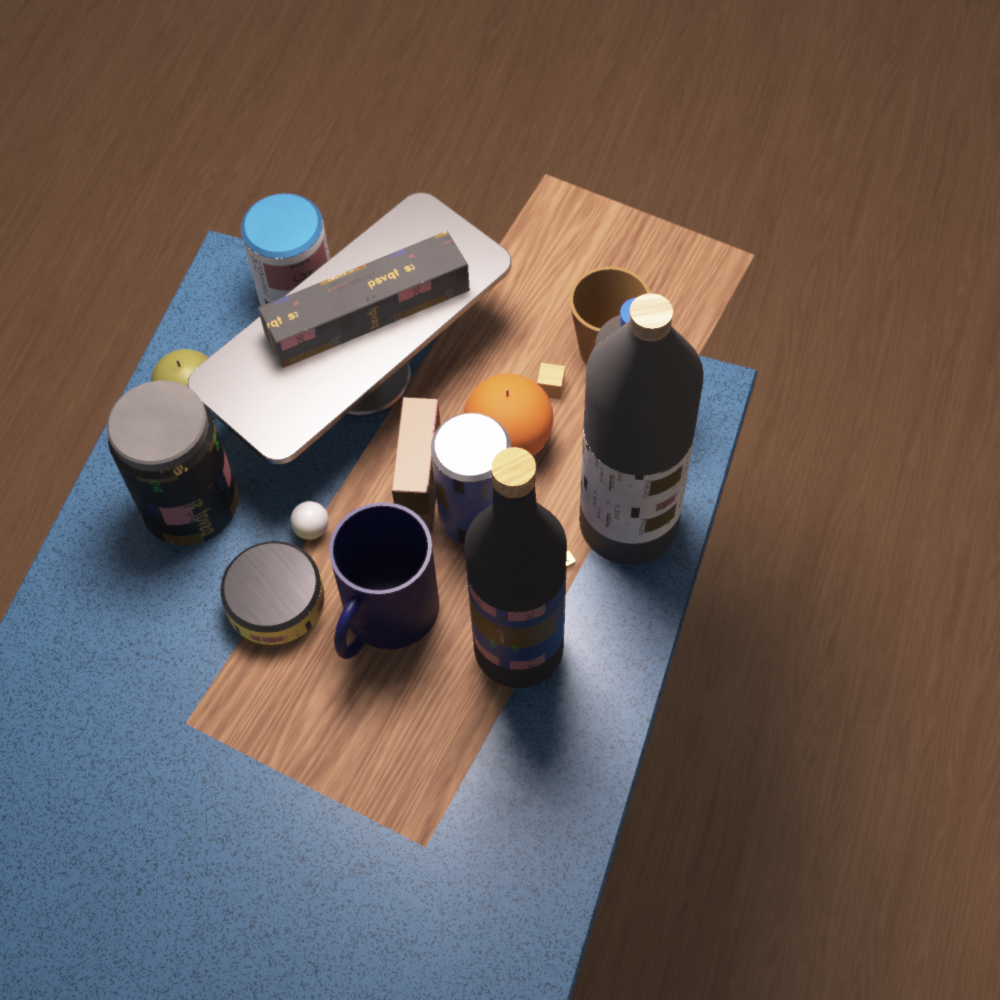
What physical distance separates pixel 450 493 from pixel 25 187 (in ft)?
5.46

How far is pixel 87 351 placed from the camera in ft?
8.10

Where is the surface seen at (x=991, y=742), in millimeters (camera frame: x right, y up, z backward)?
(678, -335, -2116)

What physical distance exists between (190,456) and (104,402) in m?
1.24

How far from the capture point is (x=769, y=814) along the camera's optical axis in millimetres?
2074

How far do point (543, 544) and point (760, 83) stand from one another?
1.84m

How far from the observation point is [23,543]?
90.62 inches

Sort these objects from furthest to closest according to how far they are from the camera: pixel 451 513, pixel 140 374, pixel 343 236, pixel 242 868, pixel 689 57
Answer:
pixel 689 57 → pixel 343 236 → pixel 140 374 → pixel 451 513 → pixel 242 868

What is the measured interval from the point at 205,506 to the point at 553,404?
0.33 metres

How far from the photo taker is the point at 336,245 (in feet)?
8.41

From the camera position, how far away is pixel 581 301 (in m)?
1.40

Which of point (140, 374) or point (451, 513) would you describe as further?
point (140, 374)

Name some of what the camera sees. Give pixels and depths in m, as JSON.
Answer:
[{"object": "can", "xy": [272, 593], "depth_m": 1.286}, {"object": "mug", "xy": [383, 563], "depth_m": 1.329}]

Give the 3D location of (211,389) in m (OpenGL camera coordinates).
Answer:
(-0.248, 0.095, -1.317)

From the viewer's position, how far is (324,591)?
131.9cm

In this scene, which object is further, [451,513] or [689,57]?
[689,57]

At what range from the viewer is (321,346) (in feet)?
4.35

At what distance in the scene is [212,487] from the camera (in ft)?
4.24
